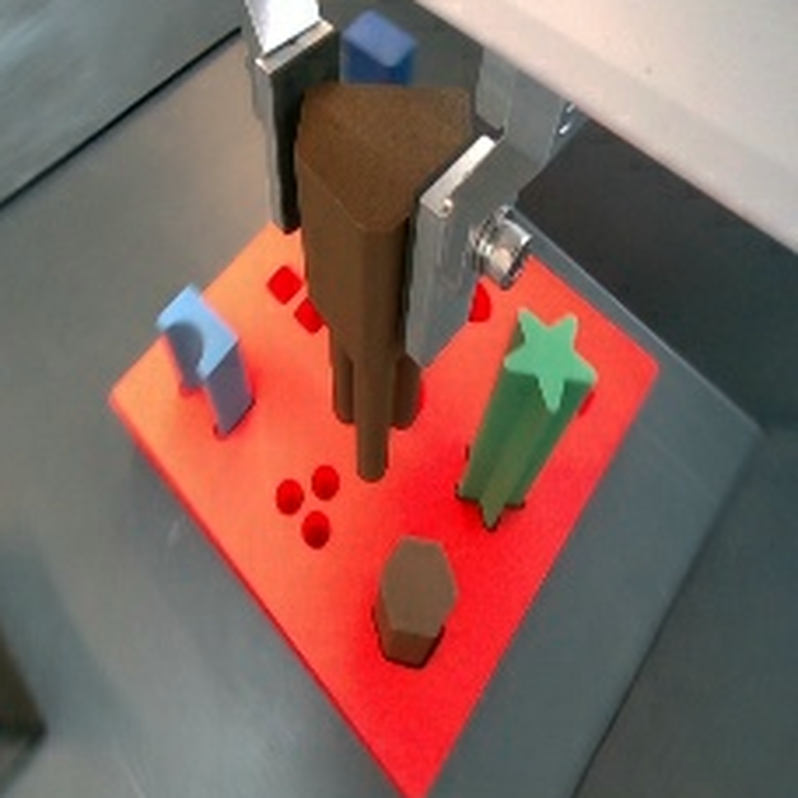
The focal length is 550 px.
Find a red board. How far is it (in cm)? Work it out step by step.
Pixel: (313, 551)
Edges: (259, 602), (565, 285)
Size in pixels = √((565 - 259)² + (602 - 285)²) = 441 px
Real size ≈ 23.3 cm
Distance = focal length · real size / size in pixels = 550 · 23.3 / 441 = 29.1 cm
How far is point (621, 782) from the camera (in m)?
0.268
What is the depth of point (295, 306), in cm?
33.9
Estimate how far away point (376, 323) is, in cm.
13.2
